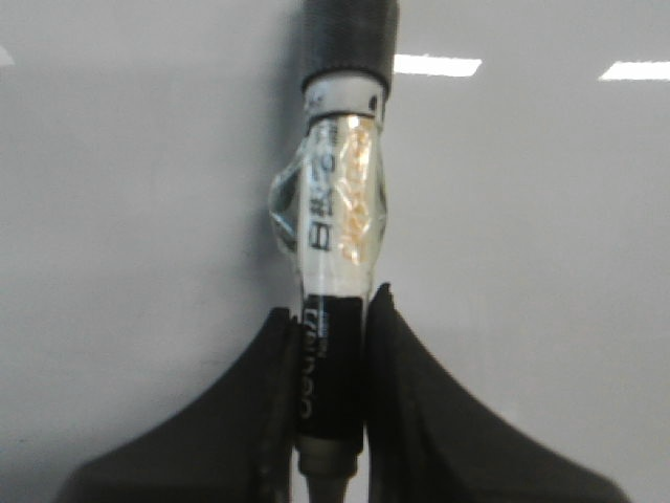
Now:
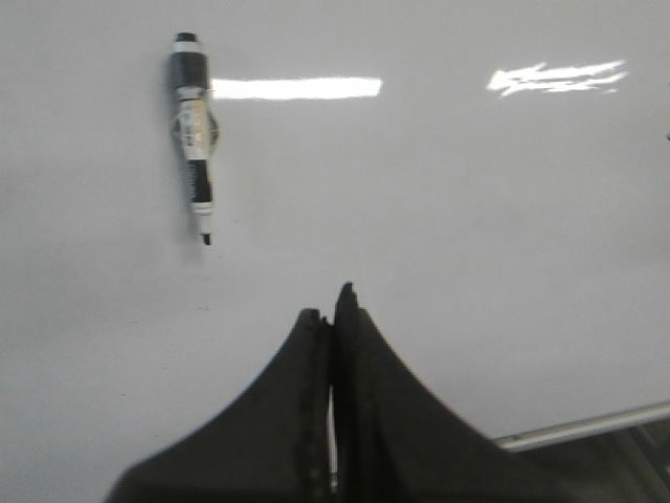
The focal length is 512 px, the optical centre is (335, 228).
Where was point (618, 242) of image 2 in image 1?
out of view
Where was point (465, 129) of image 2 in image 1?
out of view
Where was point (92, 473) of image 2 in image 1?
out of view
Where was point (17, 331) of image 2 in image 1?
out of view
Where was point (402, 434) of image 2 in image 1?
on the gripper
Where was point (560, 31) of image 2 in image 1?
out of view
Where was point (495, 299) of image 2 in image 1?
out of view
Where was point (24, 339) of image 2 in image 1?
out of view
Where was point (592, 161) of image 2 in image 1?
out of view
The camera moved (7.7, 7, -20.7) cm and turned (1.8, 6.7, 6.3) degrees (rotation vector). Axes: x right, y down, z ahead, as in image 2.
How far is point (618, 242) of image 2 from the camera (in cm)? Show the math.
In image 1: out of view, so can't triangulate
Depth by eye ~ 46.8 cm
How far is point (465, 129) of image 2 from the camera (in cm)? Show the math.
In image 1: out of view, so can't triangulate
Depth by eye ~ 39.9 cm
